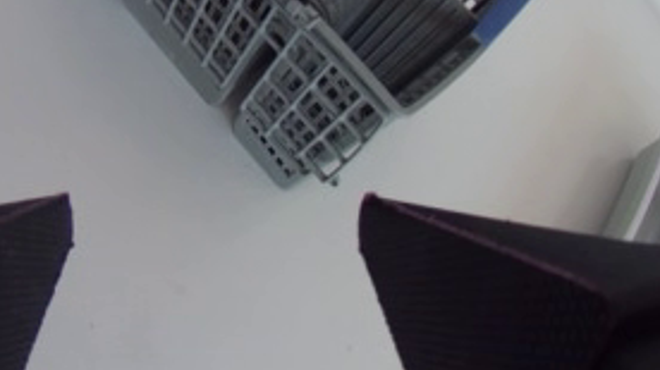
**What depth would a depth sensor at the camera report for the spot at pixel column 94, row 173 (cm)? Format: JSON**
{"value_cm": 25.7}

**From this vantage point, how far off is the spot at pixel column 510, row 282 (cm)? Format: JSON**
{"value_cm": 6.9}

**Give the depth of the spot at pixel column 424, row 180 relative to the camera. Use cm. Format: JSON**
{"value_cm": 34.8}

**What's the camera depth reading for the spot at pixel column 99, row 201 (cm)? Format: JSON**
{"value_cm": 25.4}

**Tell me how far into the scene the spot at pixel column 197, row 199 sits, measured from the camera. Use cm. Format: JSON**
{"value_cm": 27.8}

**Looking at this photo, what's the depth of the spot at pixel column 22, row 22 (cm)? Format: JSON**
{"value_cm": 25.7}

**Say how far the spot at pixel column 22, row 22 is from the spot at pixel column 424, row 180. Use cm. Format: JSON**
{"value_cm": 26.2}

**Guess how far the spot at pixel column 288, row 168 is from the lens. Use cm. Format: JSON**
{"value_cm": 27.5}

